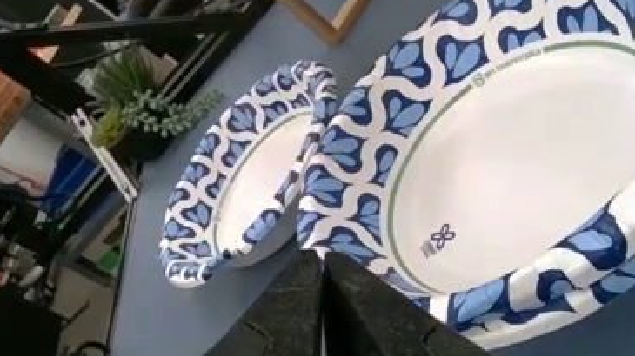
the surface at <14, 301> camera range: 308.1 cm
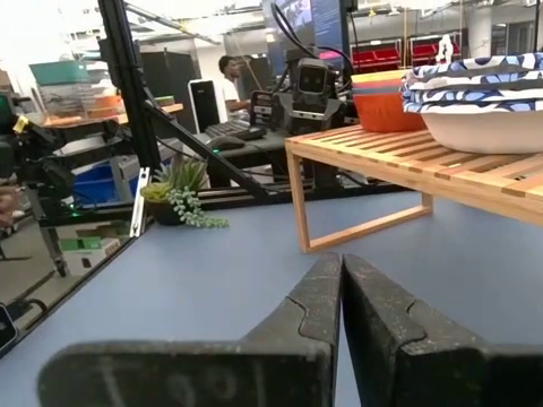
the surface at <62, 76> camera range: 242.8 cm
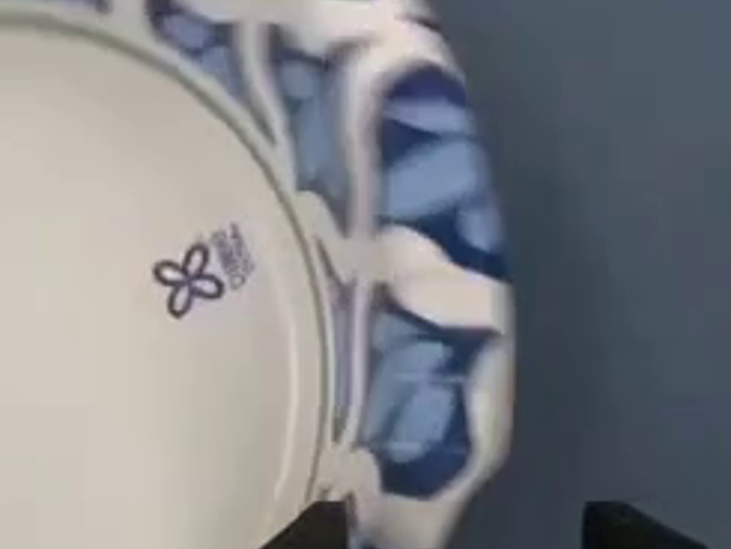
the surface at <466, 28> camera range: 18.1 cm
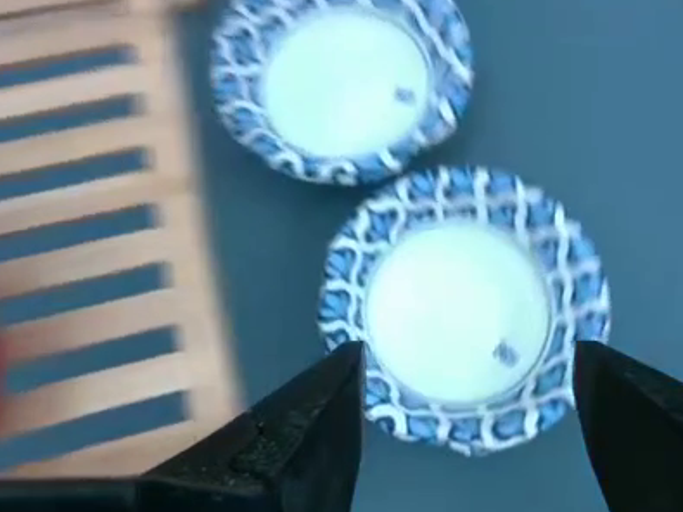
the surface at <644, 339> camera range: 38.3 cm
